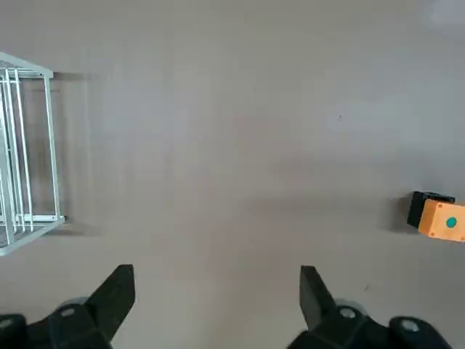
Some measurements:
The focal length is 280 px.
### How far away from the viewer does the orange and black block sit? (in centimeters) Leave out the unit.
54.3

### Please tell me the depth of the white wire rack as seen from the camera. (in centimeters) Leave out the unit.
58.7

